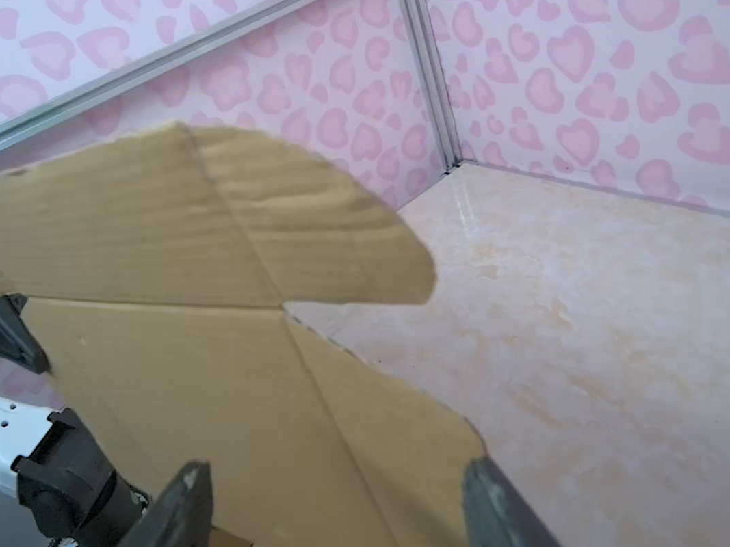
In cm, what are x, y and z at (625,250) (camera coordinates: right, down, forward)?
(32.3, -3.0, 59.8)

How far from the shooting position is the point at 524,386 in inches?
19.69

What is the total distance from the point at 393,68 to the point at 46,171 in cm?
84.5

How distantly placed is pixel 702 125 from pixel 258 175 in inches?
26.68

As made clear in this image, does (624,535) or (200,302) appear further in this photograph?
(624,535)

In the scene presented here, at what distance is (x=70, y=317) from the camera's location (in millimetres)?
164

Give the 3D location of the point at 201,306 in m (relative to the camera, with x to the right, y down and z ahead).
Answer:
(-0.042, 0.008, 0.115)

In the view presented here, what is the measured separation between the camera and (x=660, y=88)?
59.4 centimetres

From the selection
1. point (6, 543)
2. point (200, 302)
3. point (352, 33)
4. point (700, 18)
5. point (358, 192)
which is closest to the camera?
point (358, 192)

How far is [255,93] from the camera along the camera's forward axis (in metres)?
0.747

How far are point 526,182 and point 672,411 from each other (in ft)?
1.460

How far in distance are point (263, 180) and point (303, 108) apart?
77.1cm

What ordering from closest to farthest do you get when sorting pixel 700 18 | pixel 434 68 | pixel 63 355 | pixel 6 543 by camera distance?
pixel 63 355, pixel 700 18, pixel 6 543, pixel 434 68

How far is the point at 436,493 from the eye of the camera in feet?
0.371

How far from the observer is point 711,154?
591 millimetres

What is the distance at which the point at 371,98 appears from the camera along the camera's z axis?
86.4cm

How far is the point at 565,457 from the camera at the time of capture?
0.434 m

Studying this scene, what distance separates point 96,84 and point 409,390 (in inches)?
26.89

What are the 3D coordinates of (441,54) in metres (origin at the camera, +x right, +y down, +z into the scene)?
(0.147, -0.400, 0.867)

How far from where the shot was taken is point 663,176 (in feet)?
2.149

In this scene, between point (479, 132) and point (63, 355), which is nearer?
point (63, 355)

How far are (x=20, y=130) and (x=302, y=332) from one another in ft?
2.213

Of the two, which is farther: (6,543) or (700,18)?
(6,543)
